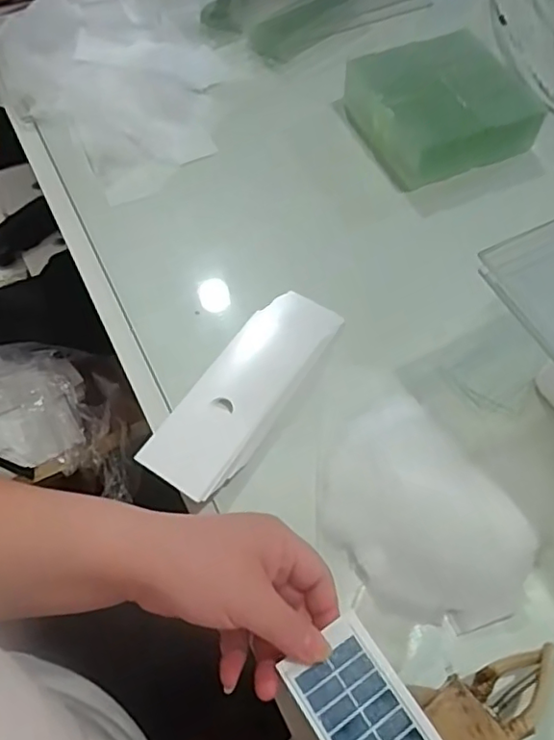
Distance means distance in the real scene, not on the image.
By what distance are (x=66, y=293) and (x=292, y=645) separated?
0.535 metres

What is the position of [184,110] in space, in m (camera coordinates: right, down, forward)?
(-0.090, -0.252, 0.575)

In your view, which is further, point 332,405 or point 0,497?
point 332,405

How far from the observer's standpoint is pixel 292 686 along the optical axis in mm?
317

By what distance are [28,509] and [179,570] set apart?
93 millimetres

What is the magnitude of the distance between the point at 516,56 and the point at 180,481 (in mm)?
560

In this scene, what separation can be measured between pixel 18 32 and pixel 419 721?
0.694 meters

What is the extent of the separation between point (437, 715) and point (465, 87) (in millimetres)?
501

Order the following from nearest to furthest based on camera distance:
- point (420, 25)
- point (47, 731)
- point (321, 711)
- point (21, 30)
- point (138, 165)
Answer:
point (47, 731), point (321, 711), point (138, 165), point (21, 30), point (420, 25)

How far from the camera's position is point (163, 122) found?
1.854ft

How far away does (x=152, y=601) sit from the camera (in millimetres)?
317

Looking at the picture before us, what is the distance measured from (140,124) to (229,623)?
0.455 meters

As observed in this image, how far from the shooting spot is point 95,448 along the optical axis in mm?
640

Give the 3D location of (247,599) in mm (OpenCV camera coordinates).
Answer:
(-15, 120, 310)

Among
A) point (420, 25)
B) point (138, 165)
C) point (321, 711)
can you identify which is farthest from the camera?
point (420, 25)

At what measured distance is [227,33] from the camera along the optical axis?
0.623 meters

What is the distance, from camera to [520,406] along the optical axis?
0.443m

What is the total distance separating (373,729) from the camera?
0.307m

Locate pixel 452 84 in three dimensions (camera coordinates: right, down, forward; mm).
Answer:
(159, -258, 535)

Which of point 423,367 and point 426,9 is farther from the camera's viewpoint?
point 426,9

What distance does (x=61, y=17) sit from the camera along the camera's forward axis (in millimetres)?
592

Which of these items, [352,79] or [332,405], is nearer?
[332,405]

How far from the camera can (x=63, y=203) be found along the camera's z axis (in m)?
0.535
